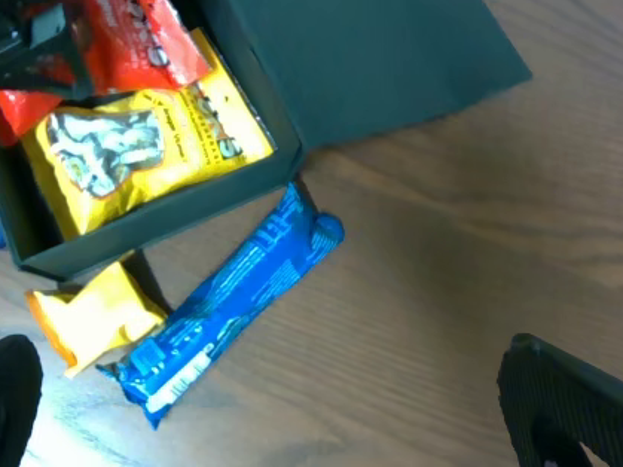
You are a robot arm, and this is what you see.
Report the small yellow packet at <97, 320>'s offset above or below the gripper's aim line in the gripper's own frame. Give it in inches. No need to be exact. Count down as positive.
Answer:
5
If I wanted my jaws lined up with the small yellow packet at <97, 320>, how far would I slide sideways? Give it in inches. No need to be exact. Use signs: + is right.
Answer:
-4
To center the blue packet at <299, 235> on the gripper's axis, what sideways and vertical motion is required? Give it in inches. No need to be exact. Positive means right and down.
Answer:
(1, 3)
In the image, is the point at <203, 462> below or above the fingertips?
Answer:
below
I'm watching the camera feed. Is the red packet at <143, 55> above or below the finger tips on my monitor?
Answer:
above
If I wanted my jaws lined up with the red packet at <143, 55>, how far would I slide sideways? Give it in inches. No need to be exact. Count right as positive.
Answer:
-3
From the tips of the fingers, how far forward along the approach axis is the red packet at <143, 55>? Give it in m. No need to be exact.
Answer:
0.27
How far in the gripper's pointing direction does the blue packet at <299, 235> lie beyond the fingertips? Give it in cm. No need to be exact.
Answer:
21
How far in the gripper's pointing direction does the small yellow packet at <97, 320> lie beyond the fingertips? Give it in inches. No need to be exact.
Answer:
7
